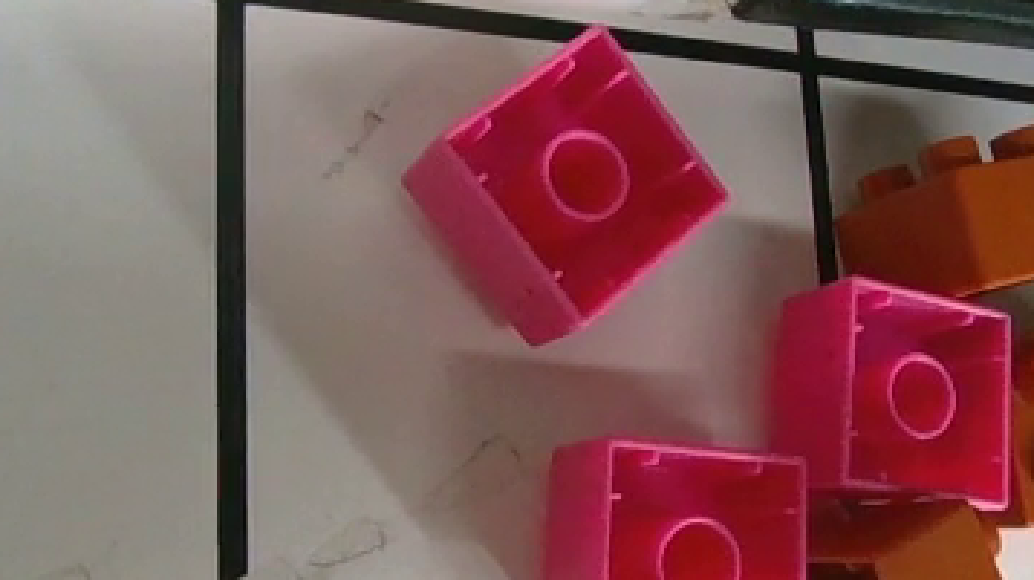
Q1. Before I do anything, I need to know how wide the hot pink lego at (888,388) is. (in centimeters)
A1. 3.6

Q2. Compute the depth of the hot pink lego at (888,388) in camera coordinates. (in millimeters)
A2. 172

